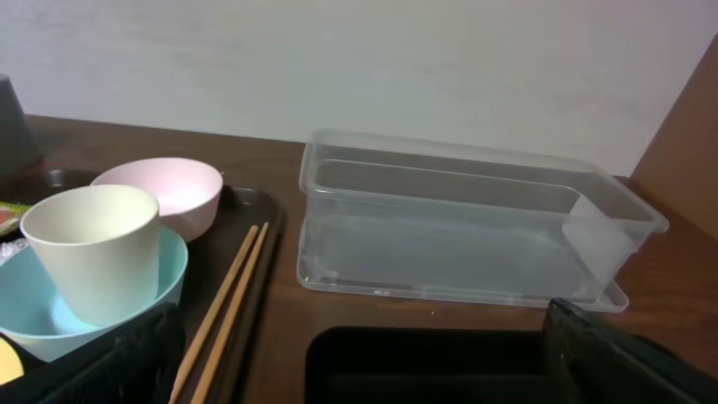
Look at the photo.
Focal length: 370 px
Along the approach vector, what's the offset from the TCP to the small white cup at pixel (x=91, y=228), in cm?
I'd say 15.8 cm.
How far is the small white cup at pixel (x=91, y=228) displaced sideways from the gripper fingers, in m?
Around 0.194 m to the left.
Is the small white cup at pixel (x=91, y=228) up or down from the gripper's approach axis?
The gripper should go down.
